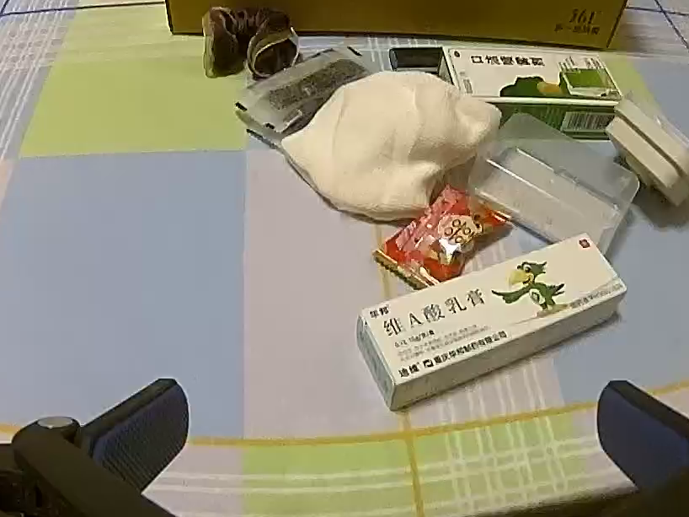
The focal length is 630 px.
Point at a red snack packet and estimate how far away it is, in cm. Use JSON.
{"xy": [444, 236], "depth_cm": 31.7}
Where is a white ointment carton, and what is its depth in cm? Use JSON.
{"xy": [491, 320], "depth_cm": 27.4}
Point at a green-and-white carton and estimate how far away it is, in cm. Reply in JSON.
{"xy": [532, 86], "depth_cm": 37.8}
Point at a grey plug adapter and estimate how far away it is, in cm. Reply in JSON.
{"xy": [655, 156], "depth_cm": 33.0}
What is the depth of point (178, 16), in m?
0.411
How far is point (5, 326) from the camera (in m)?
0.269
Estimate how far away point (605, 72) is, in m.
0.398
